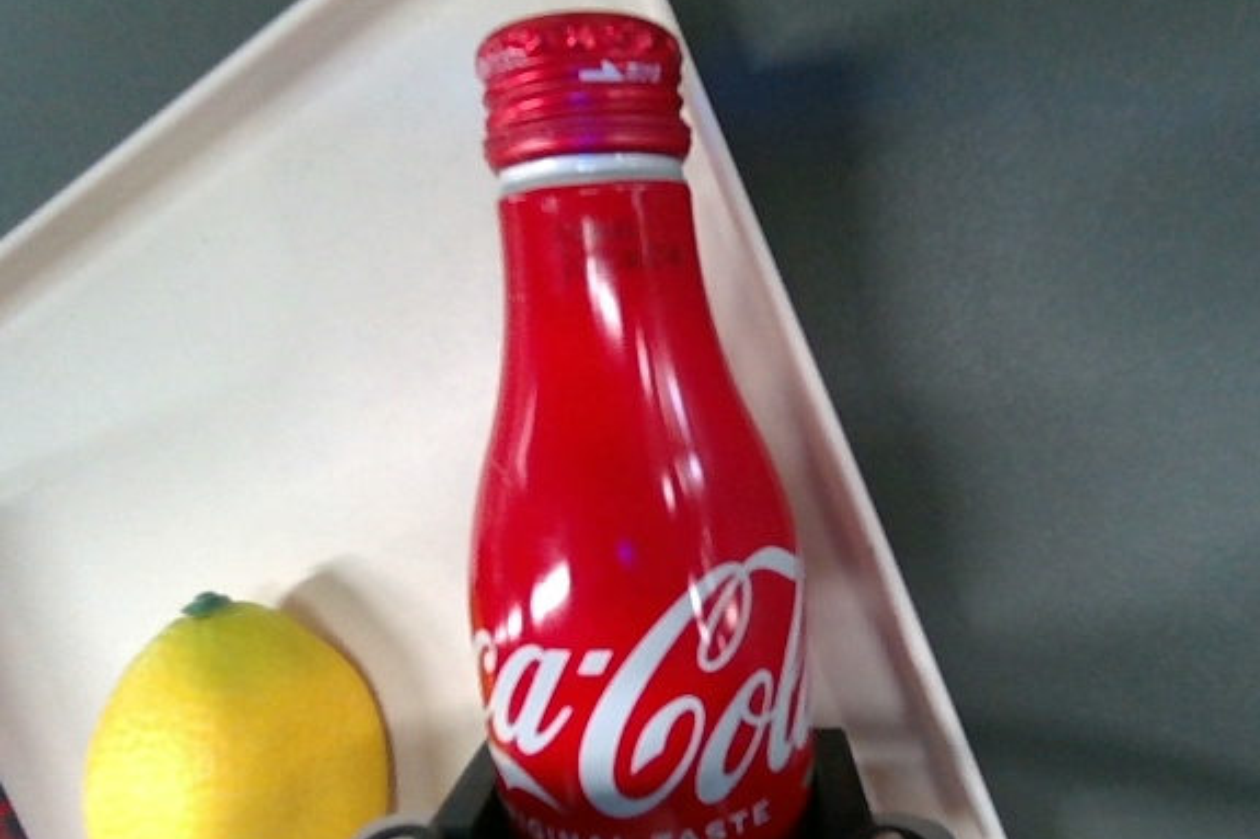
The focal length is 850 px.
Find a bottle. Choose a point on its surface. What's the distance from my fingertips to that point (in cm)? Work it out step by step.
Where the fingertips would meet: at (658, 768), depth ≈ 15.5 cm
Bottle: at (625, 610), depth ≈ 9.7 cm
Forward = object depth - fingertip depth = 9.7 - 15.5 = -5.8 cm
Right of the fingertips ≈ 0.0 cm
Down from the fingertips ≈ -3.8 cm
Total distance = √(forward² + right² + down²) = √((-5.8)² + 0.0² + (-3.8)²) = 6.9 cm
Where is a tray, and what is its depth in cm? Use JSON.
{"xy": [329, 325], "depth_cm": 18.2}
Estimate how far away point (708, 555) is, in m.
0.099
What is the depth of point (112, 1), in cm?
18.3
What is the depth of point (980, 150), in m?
0.137
